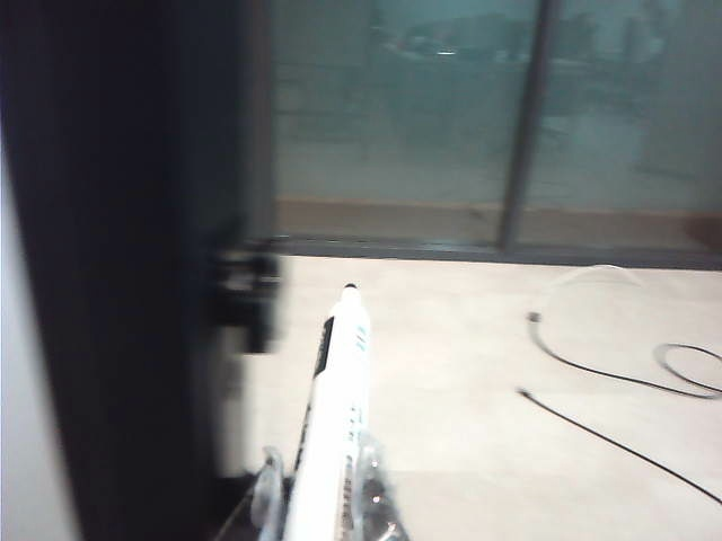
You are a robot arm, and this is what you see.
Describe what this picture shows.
A gripper with clear fingertips holds a white marker with a black tip above a pale floor, with dark cables on the right, a blurry dark upright surface on the left and glass panels behind.
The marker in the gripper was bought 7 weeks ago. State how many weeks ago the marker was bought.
The marker was bought 7 weeks ago.
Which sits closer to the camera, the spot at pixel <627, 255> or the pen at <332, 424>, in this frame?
pen at <332, 424>
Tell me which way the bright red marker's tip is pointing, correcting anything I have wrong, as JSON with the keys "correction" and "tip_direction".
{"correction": "The marker is white, not bright red.", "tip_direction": "away from the gripper"}
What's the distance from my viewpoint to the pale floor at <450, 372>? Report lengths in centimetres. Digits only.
156
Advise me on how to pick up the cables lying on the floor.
Lift gently and avoid sharp bends.
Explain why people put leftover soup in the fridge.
Keeping it cold slows the growth of bacteria, so the soup stays safe to eat for longer.
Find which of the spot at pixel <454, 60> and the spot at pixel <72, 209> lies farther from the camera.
spot at pixel <454, 60>
